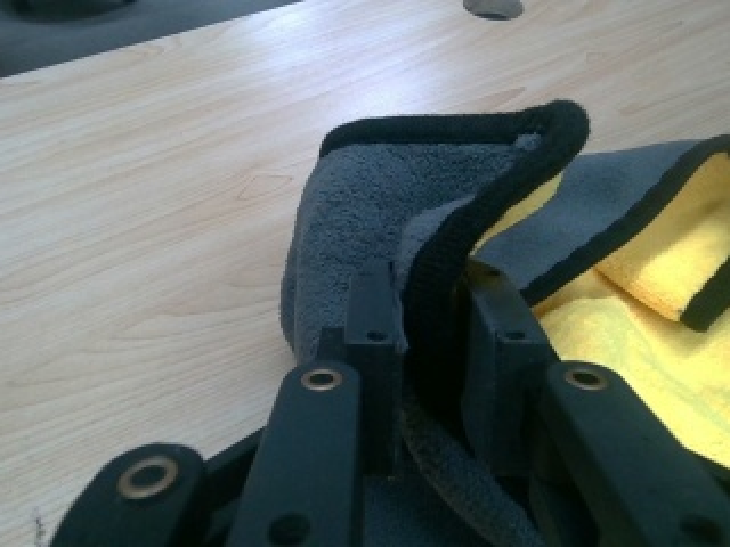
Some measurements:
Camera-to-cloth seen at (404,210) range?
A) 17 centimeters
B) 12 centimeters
B

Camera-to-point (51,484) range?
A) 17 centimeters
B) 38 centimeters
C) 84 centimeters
A

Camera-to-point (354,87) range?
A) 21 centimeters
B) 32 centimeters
B

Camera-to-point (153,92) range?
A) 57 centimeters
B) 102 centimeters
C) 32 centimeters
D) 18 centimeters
C

